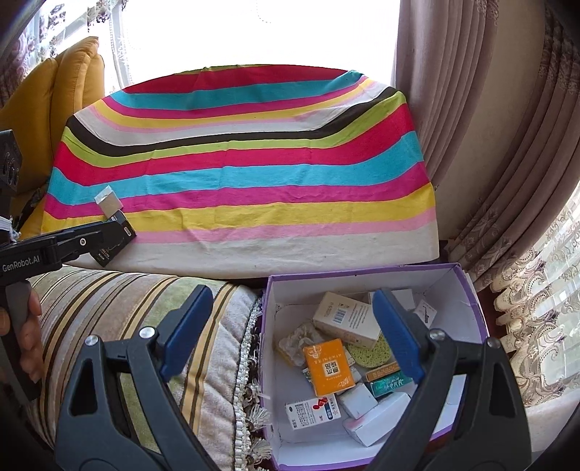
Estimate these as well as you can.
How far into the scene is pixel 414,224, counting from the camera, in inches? 12.7 in
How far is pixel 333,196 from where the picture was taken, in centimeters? 36.0 cm
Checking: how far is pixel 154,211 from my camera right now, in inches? 12.5 in
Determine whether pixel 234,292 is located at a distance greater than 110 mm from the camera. Yes
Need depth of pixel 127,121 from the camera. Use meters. 0.480 m
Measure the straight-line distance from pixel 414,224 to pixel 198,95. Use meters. 0.667 m
